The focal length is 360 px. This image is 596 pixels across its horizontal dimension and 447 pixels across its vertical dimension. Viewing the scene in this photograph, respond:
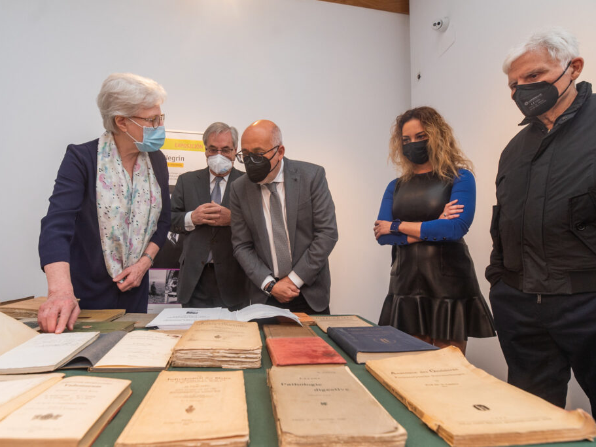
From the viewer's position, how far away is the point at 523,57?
5.10 feet

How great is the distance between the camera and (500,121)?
2538 millimetres

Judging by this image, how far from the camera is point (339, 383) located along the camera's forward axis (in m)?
0.72

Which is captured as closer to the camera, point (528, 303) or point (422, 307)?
point (528, 303)

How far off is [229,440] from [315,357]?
1.31ft

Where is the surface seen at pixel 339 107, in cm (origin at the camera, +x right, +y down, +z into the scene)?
(43, -120, 372)

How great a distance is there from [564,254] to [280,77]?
301cm

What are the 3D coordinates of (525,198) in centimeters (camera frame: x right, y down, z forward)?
(97, -11, 151)

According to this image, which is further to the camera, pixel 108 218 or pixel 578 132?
pixel 108 218

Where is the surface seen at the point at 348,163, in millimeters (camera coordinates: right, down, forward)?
(520, -621, 3699)

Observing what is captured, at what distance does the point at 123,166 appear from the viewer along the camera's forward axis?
178cm

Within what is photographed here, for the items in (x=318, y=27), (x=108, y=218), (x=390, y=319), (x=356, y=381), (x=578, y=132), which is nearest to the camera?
(x=356, y=381)

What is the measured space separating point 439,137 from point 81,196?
1850 mm

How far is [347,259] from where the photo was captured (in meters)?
3.63

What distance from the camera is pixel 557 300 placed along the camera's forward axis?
136 centimetres

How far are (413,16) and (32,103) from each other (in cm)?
375

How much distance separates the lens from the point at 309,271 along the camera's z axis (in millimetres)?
1894

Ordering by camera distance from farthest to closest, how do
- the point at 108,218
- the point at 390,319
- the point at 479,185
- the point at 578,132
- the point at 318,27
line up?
the point at 318,27 > the point at 479,185 > the point at 390,319 > the point at 108,218 > the point at 578,132

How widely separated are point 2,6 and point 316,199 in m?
3.37

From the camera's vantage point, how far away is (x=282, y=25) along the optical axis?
3.65m

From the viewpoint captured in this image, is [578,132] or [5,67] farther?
[5,67]

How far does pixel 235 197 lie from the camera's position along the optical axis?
84.5 inches

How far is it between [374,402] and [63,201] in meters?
1.48
